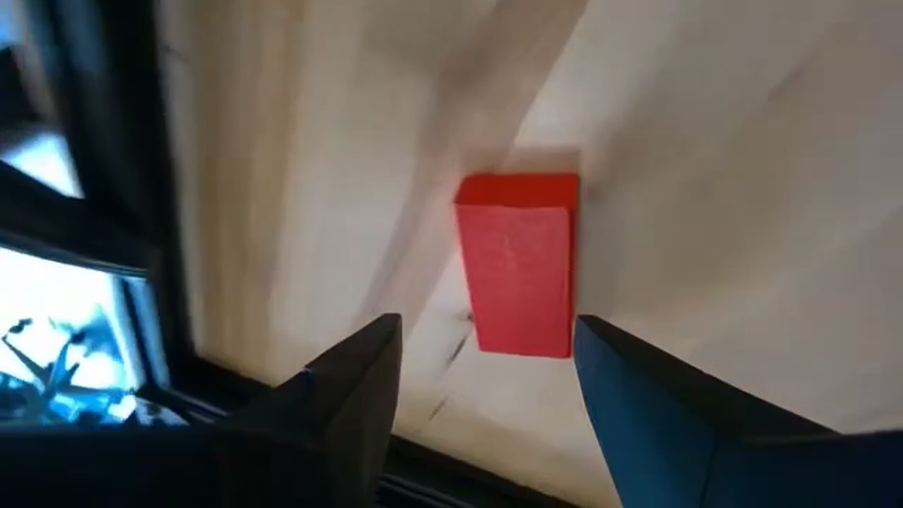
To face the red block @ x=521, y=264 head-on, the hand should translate 0.8 centimeters right and 1.1 centimeters up.
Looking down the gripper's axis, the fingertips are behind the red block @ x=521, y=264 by 1.9 centimeters.
